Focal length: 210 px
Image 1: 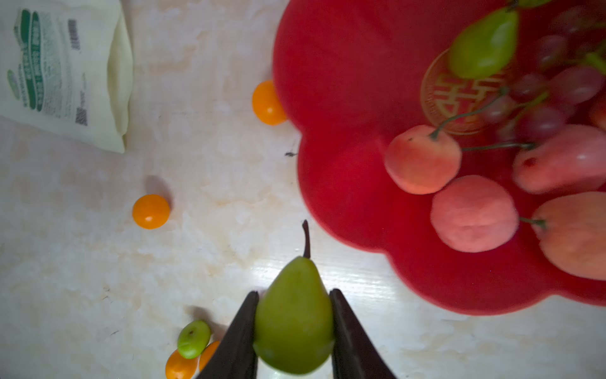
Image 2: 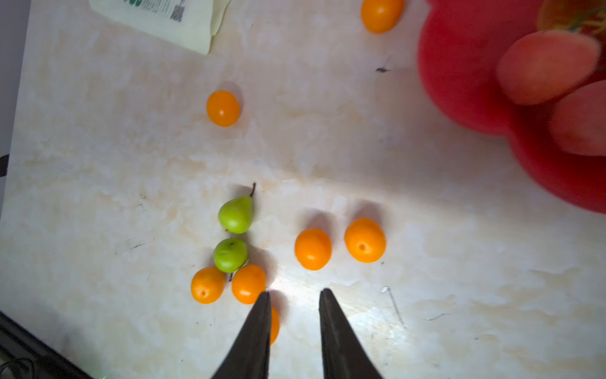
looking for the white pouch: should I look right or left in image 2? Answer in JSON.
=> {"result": "left"}
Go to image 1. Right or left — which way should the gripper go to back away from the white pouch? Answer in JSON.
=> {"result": "right"}
